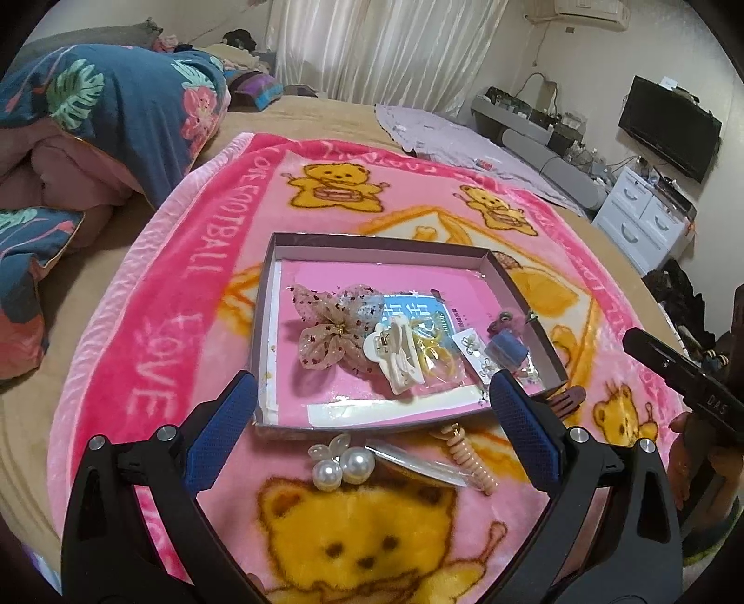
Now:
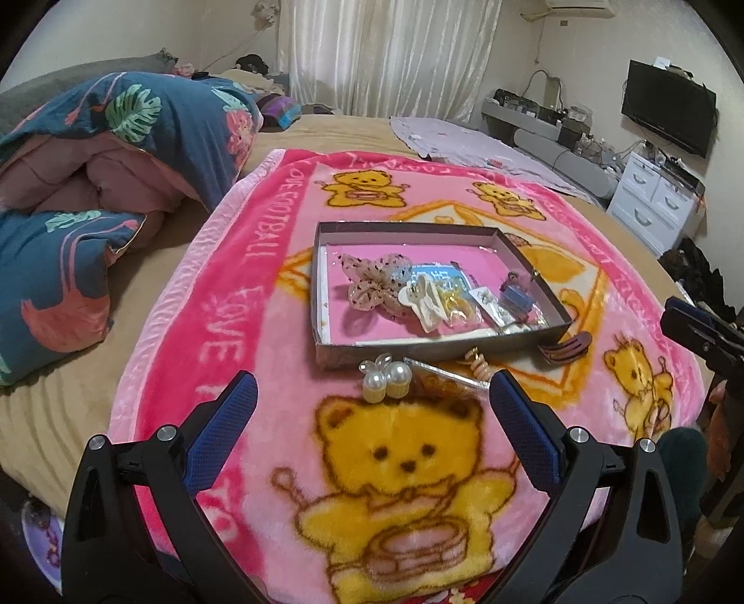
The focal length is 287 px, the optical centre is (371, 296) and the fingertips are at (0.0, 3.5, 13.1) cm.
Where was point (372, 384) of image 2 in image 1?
[324, 477]
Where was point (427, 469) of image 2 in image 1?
[388, 563]
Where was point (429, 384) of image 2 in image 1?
[396, 471]
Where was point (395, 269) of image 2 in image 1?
[363, 306]
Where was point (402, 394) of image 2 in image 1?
[362, 480]
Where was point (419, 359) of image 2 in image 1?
[384, 436]
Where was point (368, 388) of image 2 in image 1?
[319, 481]
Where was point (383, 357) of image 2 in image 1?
[339, 439]
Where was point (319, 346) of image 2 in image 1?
[259, 426]
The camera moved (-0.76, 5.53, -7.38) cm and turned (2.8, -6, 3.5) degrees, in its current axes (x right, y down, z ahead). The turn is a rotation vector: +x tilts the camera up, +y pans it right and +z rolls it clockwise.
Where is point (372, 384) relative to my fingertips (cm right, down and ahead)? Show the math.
In image 1: (324, 477)
Lens distortion: too large to triangulate
Depth by eye ≈ 23.0 cm
Right of the camera ≈ 0.1 cm
Down from the camera ≈ 7.3 cm
Offset = (right, down, depth) - fingertips = (0.1, 7.3, 23.0) - (0.0, 3.5, 13.1) = (0.1, 3.8, 9.9) cm
Between the fingers? no
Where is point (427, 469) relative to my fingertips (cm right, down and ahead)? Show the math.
In image 1: (388, 563)
Lens distortion: too large to triangulate
Depth by eye ≈ 19.8 cm
Right of the camera ≈ 4.6 cm
Down from the camera ≈ 14.0 cm
Offset = (right, down, depth) - fingertips = (4.6, 14.0, 19.8) - (0.0, 3.5, 13.1) = (4.6, 10.5, 6.7) cm
Between the fingers? no
